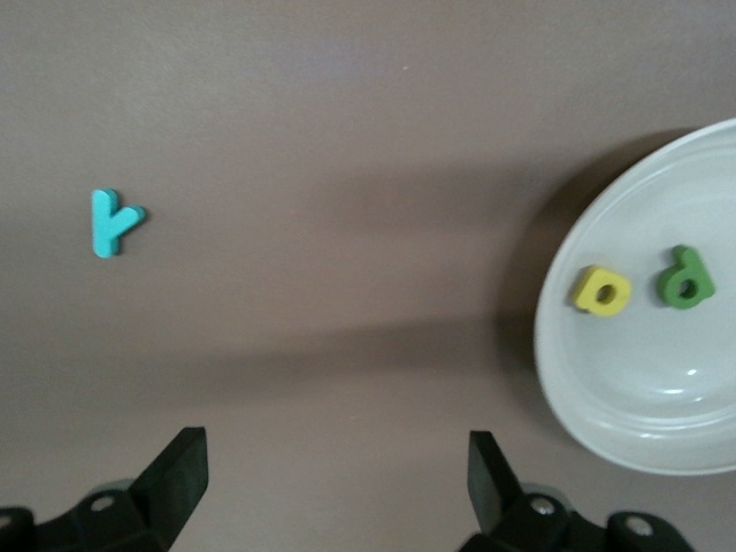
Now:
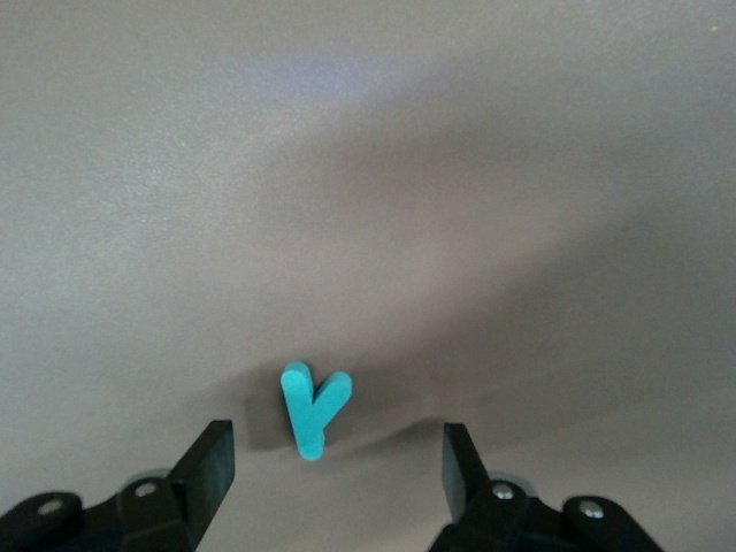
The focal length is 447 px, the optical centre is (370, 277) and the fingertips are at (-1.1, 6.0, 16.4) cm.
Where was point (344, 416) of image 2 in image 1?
[133, 236]
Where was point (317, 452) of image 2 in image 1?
[107, 253]
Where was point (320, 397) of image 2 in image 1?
[116, 216]
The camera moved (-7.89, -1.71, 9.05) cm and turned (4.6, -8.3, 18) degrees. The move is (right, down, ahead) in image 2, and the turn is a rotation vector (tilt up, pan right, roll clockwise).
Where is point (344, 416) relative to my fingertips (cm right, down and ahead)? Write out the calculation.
Same point in image 1: (133, 236)
Lens distortion: small
Without the rotation = (133, 236) rotated by (-4.6, 8.3, -18) degrees = (214, 334)
Parallax in x = 214 - 344 = -130 px
Pixels from centre = 214 - 370 = -156 px
Depth = (focal length * move right - pixels from centre * move ahead) / parallax = (447 * (-7.89) - (-156) * 9.05) / (-130) = (-3526.83 - (-1411.8)) / (-130) = -2115.03 / (-130) = 16.3 cm
Right of the camera = (x - centre x) * depth / focal length = (344 - 370) * 16.3 / 447 = -0.9 cm
Down from the camera = (y - centre y) * depth / focal length = (416 - 277) * 16.3 / 447 = 5.1 cm
From the fingertips = (right, down, depth) - fingertips = (-0.9, 5.1, 16.3) - (-1.1, 6.0, 16.4) = (0.2, -0.9, -0.1) cm
Between the fingers? yes
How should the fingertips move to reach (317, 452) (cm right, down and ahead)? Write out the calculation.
Same point in image 1: (107, 253)
Lens distortion: small
Without the rotation = (107, 253) rotated by (-4.6, 8.3, -18) degrees = (196, 356)
Parallax in x = 196 - 317 = -121 px
Pixels from centre = 196 - 370 = -174 px
Depth = (focal length * move right - pixels from centre * move ahead) / parallax = (447 * (-7.89) - (-174) * 9.05) / (-121) = (-3526.83 - (-1574.7)) / (-121) = -1952.13 / (-121) = 16.1 cm
Right of the camera = (x - centre x) * depth / focal length = (317 - 370) * 16.1 / 447 = -1.9 cm
Down from the camera = (y - centre y) * depth / focal length = (452 - 277) * 16.1 / 447 = 6.3 cm
From the fingertips = (right, down, depth) - fingertips = (-1.9, 6.3, 16.1) - (-1.1, 6.0, 16.4) = (-0.8, 0.3, -0.3) cm
Between the fingers? yes
